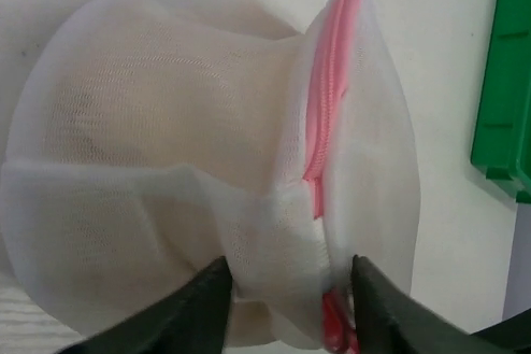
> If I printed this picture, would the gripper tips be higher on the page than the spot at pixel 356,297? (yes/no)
Yes.
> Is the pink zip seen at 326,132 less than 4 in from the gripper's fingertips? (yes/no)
Yes.
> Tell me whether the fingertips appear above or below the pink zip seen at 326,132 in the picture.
Below.
